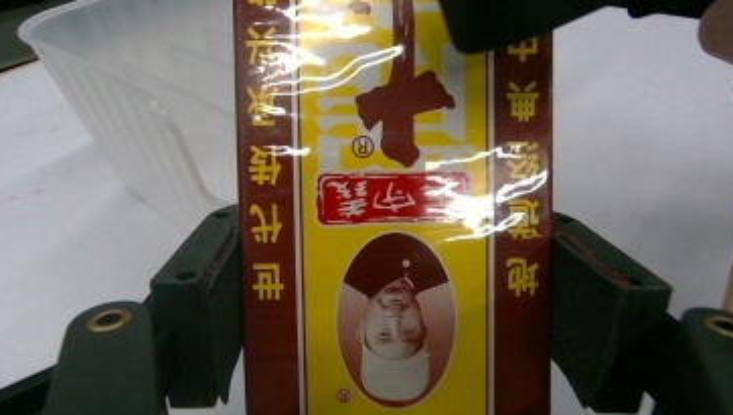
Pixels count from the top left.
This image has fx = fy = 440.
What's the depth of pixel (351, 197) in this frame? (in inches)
The camera is 3.0in from pixel (351, 197).
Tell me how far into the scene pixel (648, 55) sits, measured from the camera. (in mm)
Looks like 363mm.
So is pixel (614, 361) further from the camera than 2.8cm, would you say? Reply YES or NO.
YES
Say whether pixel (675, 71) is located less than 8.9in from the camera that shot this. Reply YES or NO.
NO
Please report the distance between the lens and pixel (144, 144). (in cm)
About 17.1cm.
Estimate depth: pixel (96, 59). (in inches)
Roughly 8.5in from the viewpoint.
